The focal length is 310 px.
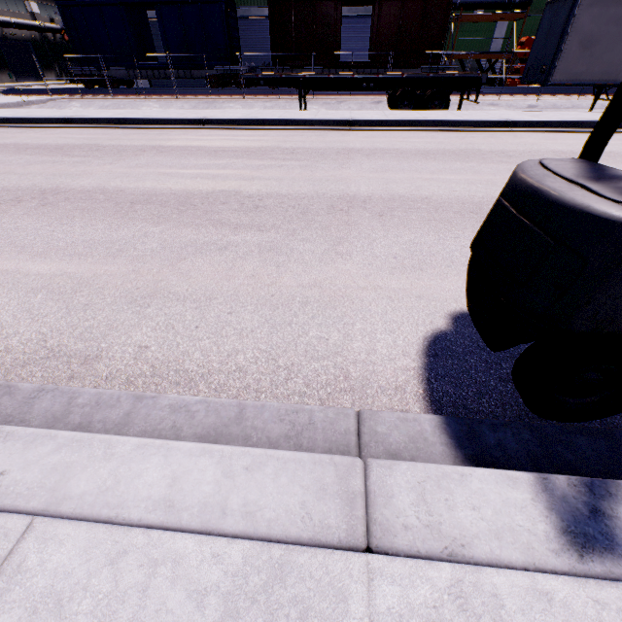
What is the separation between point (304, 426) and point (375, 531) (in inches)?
25.7

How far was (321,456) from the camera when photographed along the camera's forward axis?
1335 mm

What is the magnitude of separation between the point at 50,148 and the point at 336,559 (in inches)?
436

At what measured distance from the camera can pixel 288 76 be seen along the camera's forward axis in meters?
13.0

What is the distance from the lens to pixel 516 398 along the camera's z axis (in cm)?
191

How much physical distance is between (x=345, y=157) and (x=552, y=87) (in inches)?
944

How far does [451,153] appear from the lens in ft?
24.3

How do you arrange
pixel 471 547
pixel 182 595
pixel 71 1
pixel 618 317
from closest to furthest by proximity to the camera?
pixel 182 595, pixel 471 547, pixel 618 317, pixel 71 1

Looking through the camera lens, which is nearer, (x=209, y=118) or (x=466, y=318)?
(x=466, y=318)

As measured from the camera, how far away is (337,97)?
722 inches

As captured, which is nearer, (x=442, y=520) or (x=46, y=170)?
(x=442, y=520)

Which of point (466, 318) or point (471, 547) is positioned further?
point (466, 318)

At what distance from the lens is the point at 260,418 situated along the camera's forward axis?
1729 mm

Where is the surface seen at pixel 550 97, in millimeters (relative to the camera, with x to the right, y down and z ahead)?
(13468, -11993, 17484)

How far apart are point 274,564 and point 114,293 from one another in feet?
8.61

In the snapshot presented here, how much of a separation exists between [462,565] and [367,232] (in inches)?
131

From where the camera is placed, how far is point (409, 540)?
1095 mm

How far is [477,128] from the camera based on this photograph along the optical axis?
9.84m

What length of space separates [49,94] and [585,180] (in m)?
29.4

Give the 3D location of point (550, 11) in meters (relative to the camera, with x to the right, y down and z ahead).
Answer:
(9.65, -12.08, 12.53)

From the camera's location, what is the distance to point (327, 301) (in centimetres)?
271

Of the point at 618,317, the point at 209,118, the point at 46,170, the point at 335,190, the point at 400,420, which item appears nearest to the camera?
the point at 618,317

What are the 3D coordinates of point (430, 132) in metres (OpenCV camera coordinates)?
(3.73, -5.58, 9.73)
